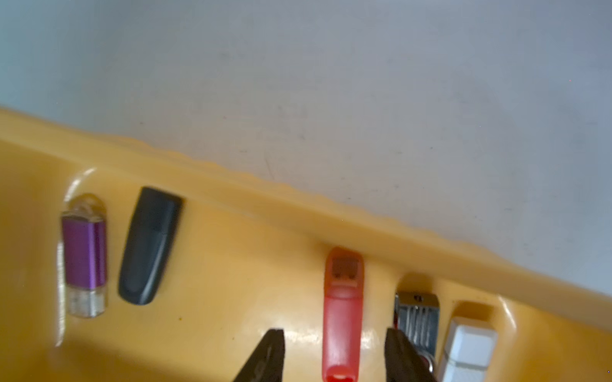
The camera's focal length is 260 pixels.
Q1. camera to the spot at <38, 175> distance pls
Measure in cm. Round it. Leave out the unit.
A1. 13

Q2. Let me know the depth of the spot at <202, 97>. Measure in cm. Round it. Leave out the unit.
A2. 12

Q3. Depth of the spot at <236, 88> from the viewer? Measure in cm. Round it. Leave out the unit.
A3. 11

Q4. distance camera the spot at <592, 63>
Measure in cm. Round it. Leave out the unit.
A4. 9

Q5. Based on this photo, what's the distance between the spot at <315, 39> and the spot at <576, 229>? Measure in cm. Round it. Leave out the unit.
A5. 13

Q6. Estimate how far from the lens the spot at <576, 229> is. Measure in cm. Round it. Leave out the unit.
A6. 10

